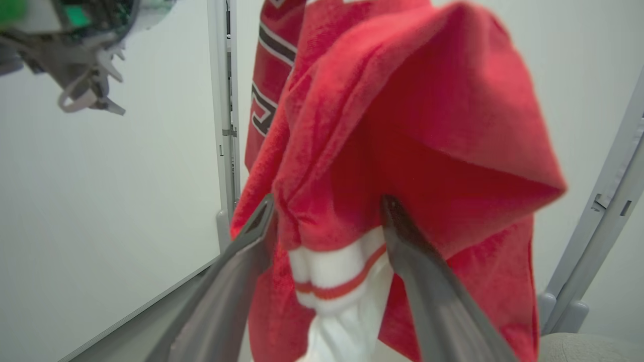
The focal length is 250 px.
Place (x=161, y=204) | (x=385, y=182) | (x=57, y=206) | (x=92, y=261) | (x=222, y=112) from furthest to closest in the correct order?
(x=222, y=112) → (x=161, y=204) → (x=92, y=261) → (x=57, y=206) → (x=385, y=182)

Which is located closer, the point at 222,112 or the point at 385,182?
the point at 385,182

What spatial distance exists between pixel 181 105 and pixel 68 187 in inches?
11.41

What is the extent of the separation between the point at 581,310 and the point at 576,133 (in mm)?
420

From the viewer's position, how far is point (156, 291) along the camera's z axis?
0.664 m

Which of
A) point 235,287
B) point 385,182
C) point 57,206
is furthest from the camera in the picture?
point 57,206

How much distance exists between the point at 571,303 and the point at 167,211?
1.031 m

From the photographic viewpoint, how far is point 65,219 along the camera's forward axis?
45.1 cm

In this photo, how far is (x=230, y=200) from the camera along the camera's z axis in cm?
92.6

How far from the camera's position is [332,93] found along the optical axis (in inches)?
2.91

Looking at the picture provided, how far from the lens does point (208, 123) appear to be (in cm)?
70.2

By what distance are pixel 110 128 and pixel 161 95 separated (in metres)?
0.130

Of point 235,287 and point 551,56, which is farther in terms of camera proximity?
point 551,56

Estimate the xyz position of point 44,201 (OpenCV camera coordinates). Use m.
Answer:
(-0.496, 0.040, 0.417)

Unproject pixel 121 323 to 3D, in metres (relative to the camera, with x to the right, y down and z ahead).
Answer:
(-0.499, 0.358, 0.590)

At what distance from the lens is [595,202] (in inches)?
19.83

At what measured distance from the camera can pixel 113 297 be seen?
56.4 cm

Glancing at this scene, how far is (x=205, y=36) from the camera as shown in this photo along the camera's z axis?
62.8cm

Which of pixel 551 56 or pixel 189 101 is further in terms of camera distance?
pixel 189 101

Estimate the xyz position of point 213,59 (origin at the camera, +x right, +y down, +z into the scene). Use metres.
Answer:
(-0.295, -0.327, 0.667)

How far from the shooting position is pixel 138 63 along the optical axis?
502mm

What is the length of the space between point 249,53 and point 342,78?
74.6 cm

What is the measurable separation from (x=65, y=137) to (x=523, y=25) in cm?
89.7
